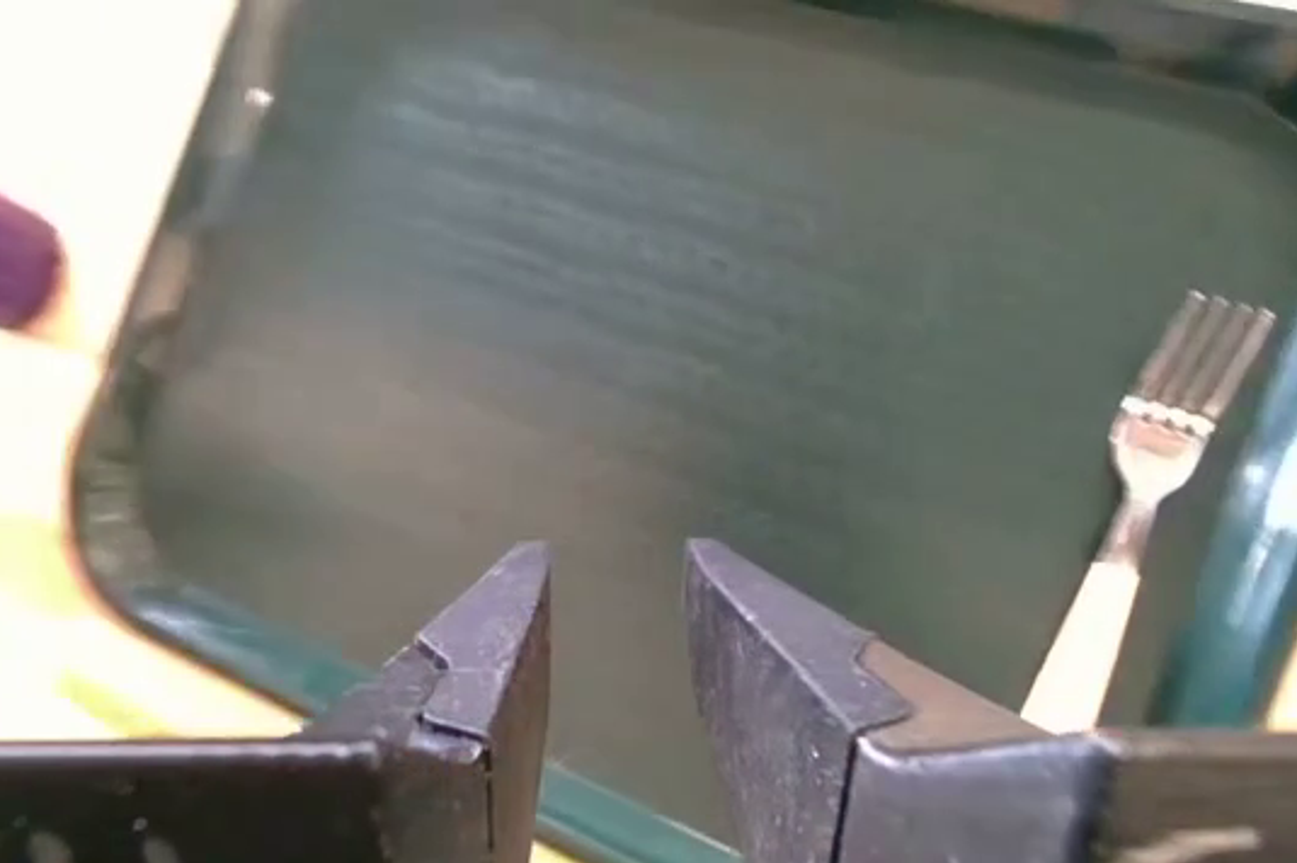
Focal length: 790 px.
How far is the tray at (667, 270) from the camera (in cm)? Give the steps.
Actual size ≈ 38.6 cm
Opposite edges: (252, 138), (1090, 555)
Size in pixels = sqrt((1090 - 252)^2 + (555 - 138)^2) = 936 px
Depth = focal length * actual size / size in pixels = 790 * 38.6 / 936 = 32.6 cm
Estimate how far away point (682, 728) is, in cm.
30.0
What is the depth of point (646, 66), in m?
0.323
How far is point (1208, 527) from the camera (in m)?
0.261
